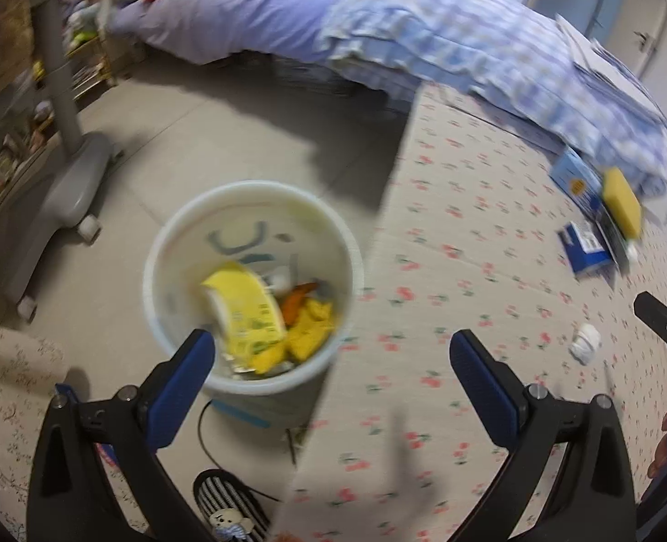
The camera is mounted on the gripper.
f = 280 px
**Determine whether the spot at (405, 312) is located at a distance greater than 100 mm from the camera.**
Yes.

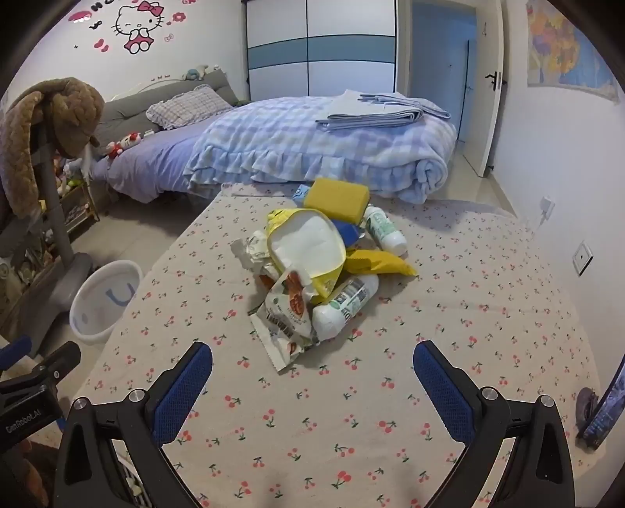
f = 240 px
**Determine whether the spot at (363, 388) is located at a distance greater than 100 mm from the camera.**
Yes.

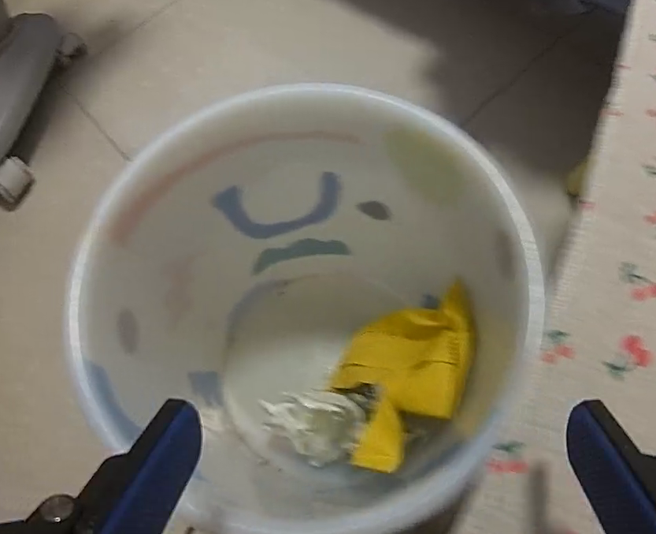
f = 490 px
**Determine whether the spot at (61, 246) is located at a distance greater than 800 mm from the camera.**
No.

